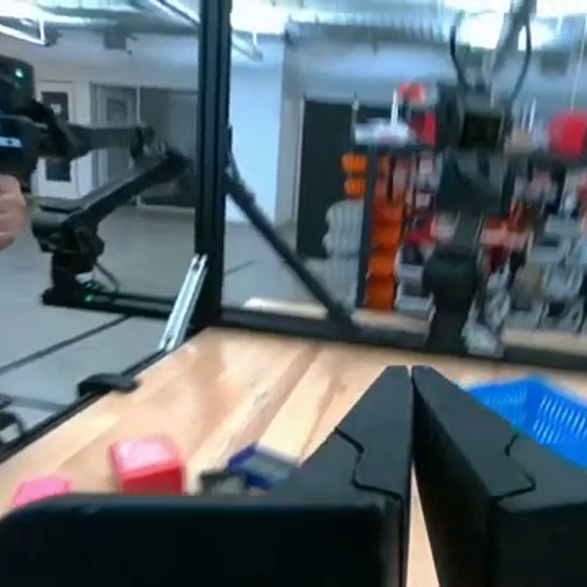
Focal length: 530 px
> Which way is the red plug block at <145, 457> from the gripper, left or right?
left
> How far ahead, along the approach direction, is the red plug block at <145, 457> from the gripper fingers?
0.235 meters
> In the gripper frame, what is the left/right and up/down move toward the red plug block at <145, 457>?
left 0.171 meters; down 0.198 meters
